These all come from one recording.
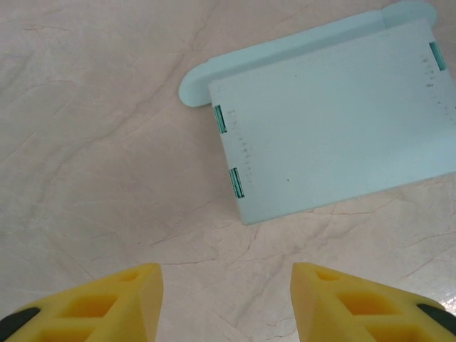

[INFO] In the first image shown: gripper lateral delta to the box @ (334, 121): 7.1 cm to the right
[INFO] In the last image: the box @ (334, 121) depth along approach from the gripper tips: 10.7 cm
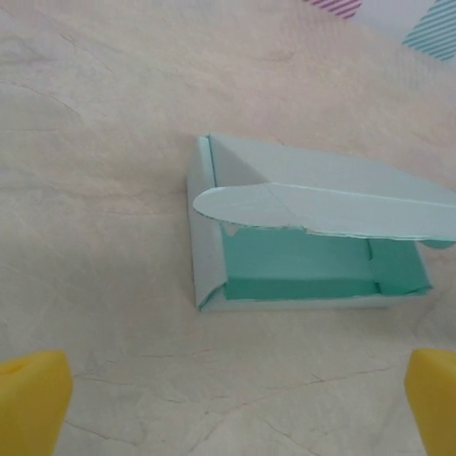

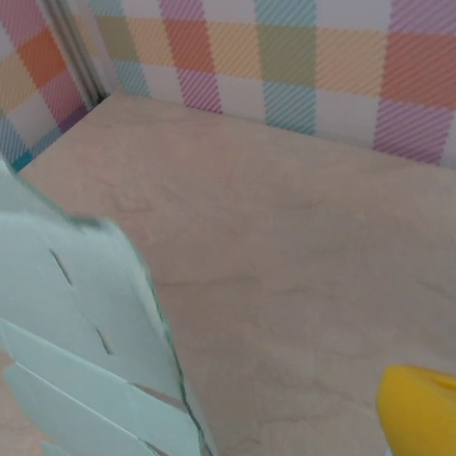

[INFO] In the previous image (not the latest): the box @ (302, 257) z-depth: 26.8 cm
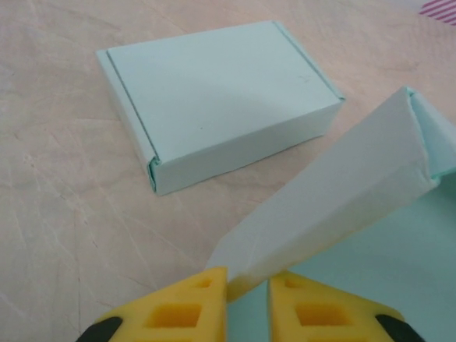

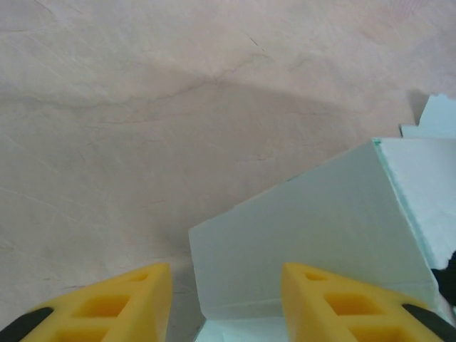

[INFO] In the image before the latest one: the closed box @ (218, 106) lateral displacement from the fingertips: 1.9 cm to the left
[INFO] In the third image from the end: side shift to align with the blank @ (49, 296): 6.2 cm to the left
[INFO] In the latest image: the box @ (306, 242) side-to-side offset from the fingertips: 2.7 cm to the right
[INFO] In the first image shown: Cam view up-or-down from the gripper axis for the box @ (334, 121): up
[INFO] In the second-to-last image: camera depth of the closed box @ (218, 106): 20.4 cm
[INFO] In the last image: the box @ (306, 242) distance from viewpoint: 9.5 cm
